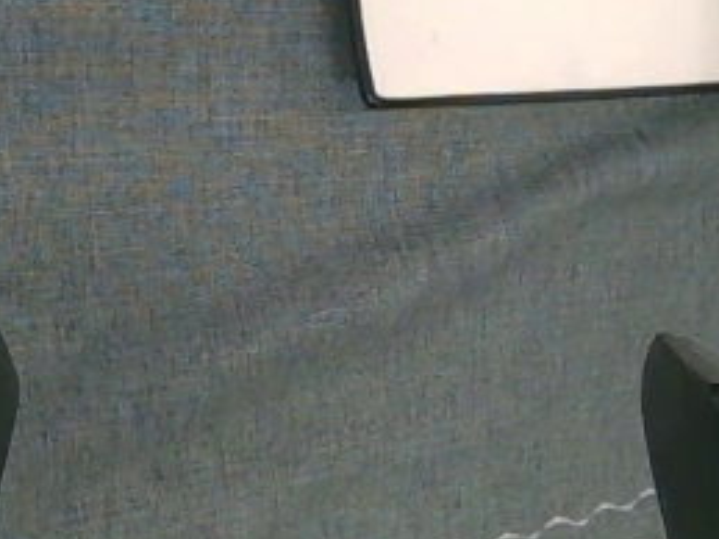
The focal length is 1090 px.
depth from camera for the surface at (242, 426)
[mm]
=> 336
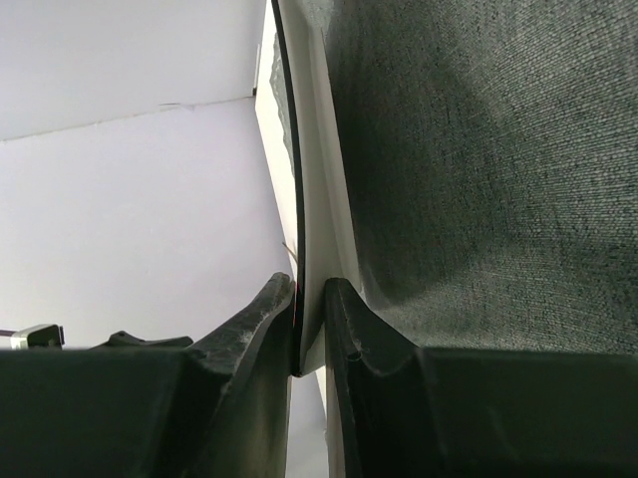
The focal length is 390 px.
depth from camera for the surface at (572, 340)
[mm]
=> 118
